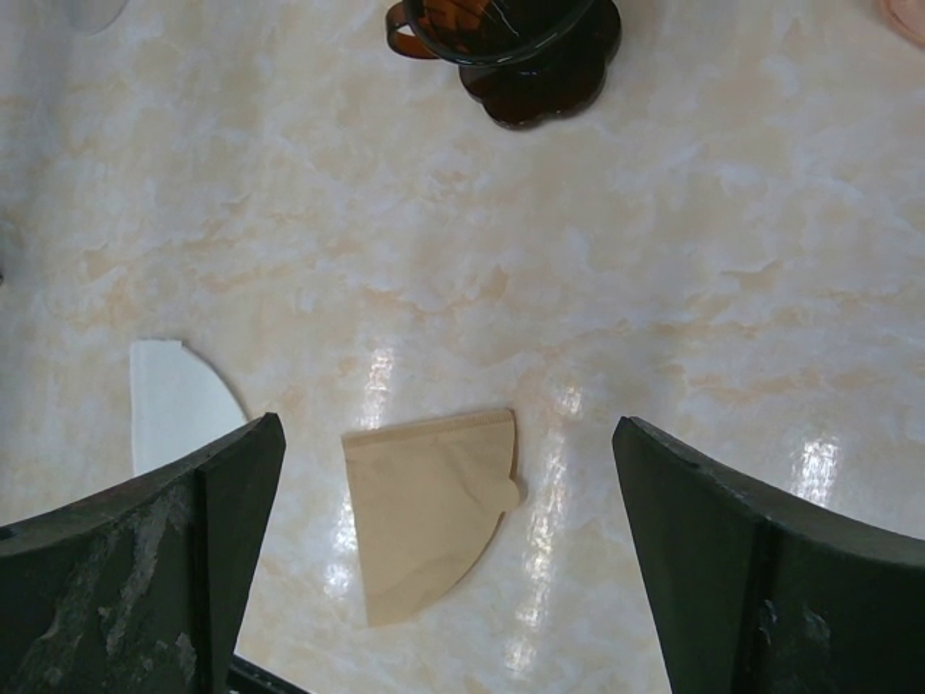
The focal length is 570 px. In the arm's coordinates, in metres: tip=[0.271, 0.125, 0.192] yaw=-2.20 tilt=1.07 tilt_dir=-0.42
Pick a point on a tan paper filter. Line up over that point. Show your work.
Tan paper filter: at (431, 485)
Where the gripper would land: (569, 437)
Error right in the picture ≈ -0.083 m
Error up in the picture ≈ -0.028 m
Picture right, in the arm's axes = (cos(yaw), sin(yaw)) = (cos(-2.20), sin(-2.20)) = (-0.589, -0.808)
Picture up, in the arm's axes = (-sin(yaw), cos(yaw)) = (0.808, -0.589)
Move = error right × picture right + error up × picture up = -0.083 × (-0.589, -0.808) + (-0.028) × (0.808, -0.589) = (0.026, 0.084) m
Goal = tip + move = (0.271, 0.125) + (0.026, 0.084) = (0.297, 0.209) m
Distance to move = √(0.026² + 0.084²) = 0.088 m
Lined up before the move (within 0.02 m)? 0.088 ≥ 0.02, so no
